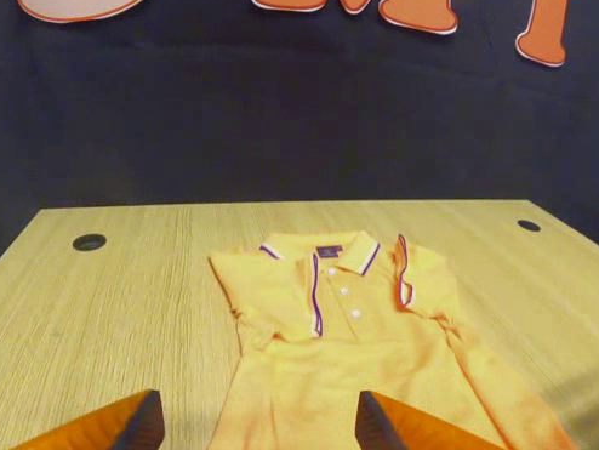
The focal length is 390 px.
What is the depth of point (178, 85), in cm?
55.0
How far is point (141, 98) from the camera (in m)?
0.555
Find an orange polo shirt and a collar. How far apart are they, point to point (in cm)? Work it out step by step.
Orange polo shirt: at (343, 303), depth: about 43.5 cm
Collar: at (290, 246), depth: about 53.4 cm
Gap across the image: about 9.0 cm
Depth gap = 53.4 - 43.5 = 9.9 cm
Straight-line distance = sqrt(gap across the image^2 + depth gap^2) = sqrt(9.0^2 + 9.9^2) = 13.4 cm
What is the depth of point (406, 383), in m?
0.319
